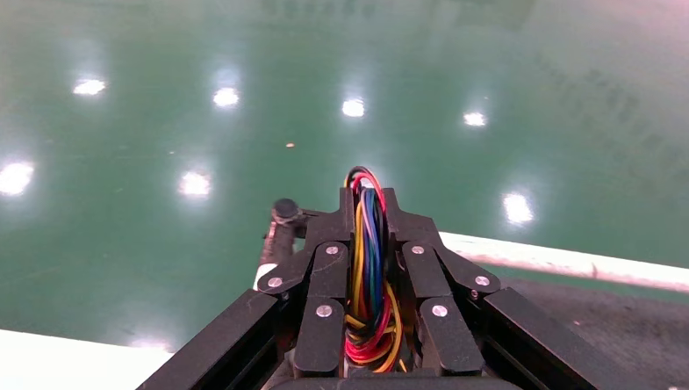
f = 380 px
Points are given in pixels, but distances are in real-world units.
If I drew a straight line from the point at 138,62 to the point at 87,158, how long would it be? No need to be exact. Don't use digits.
Three feet
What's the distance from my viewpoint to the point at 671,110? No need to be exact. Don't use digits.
Ten feet
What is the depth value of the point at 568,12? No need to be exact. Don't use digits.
Thirteen feet
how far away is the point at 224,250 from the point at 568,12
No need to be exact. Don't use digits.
Fifteen feet
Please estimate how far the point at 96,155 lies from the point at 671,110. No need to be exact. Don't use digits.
Thirteen feet
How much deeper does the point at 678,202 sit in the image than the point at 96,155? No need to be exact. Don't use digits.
Two feet
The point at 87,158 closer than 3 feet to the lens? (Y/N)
N
